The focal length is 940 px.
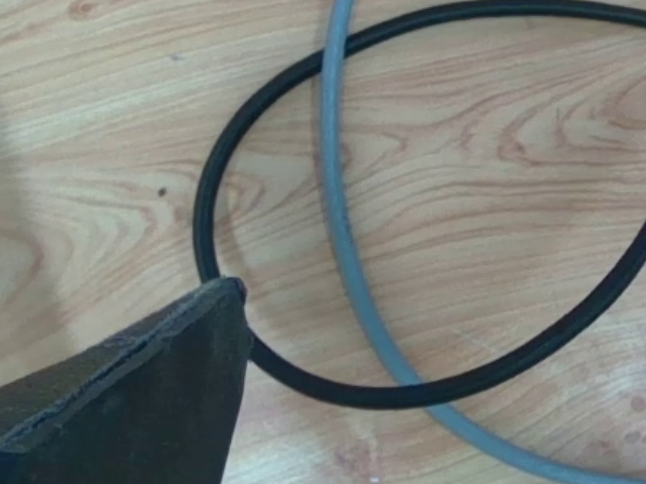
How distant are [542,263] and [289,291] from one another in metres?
0.082

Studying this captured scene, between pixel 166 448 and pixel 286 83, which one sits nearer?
pixel 166 448

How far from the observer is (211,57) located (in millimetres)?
315

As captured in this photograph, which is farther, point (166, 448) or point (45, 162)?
point (45, 162)

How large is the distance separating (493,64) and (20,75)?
15.1 cm

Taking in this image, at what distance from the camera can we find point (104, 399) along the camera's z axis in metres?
0.104

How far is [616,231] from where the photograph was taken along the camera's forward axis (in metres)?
0.300

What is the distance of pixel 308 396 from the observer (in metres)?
0.294

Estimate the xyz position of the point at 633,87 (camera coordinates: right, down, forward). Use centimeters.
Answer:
(10.5, -5.2, 30.3)

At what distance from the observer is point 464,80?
308 millimetres

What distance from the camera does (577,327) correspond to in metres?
0.280

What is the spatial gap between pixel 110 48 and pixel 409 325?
0.131m

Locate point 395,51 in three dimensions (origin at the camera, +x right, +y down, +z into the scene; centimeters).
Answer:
(2.5, -6.3, 31.1)

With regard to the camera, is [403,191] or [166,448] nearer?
[166,448]

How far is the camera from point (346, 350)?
0.998 ft

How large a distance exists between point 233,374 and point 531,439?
0.174 metres

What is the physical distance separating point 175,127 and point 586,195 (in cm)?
13.5

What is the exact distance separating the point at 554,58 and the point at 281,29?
91mm

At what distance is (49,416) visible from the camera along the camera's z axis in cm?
9.8

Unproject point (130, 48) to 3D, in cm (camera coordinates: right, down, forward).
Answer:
(-6.0, -6.3, 31.7)

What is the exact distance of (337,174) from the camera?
30.5 cm
